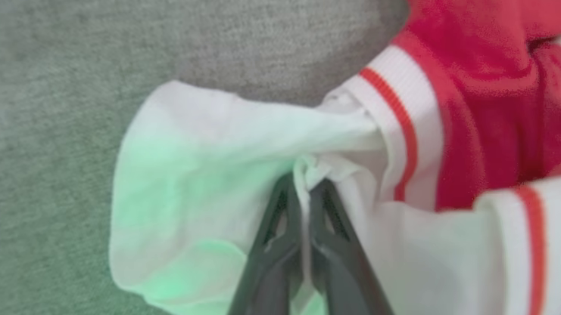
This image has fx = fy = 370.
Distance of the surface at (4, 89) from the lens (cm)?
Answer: Approximately 10.0cm.
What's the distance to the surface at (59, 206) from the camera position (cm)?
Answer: Depth: 11.0cm.
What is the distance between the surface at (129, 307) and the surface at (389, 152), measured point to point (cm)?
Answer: I get 9.1cm.
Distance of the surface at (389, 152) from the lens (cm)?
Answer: Depth: 10.0cm.
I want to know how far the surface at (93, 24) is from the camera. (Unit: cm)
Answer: Looks like 10.1cm.
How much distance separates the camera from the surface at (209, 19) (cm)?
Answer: Roughly 10.7cm from the viewpoint.
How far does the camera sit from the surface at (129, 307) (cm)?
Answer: It's about 12.0cm away.
